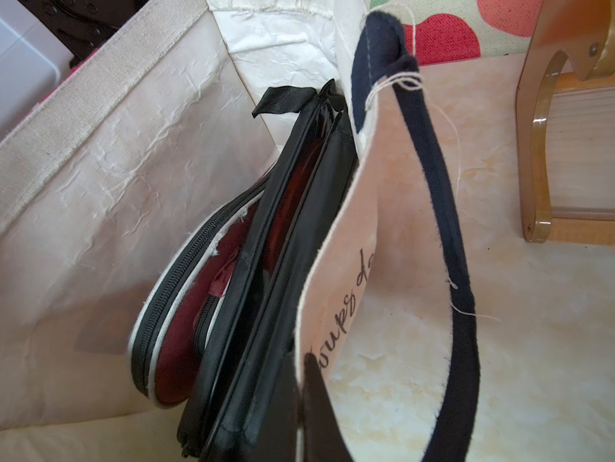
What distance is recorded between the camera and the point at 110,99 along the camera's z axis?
0.17 metres

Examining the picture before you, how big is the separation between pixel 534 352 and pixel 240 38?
1.141ft

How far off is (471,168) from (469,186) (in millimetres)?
24

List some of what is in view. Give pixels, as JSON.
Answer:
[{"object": "maroon case", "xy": [182, 360]}]

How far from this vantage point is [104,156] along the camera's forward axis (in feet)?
0.56

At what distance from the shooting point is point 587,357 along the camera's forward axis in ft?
0.71

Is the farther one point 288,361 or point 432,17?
point 432,17

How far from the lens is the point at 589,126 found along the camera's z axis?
0.949 ft

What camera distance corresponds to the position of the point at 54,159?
14.8 cm

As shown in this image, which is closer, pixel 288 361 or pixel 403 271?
pixel 288 361

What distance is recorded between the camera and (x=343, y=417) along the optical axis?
0.26 metres

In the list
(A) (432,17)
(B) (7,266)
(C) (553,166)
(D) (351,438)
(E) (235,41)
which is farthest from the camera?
(A) (432,17)

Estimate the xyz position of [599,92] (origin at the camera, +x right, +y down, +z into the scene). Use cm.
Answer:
(32.1, -14.2, 29.6)

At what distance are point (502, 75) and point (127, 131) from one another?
17.76 inches

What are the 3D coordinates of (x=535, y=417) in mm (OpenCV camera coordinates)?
(177, 136, 214)

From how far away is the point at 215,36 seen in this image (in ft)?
0.67

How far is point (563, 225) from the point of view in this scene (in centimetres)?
23.7

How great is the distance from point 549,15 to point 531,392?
0.30 meters
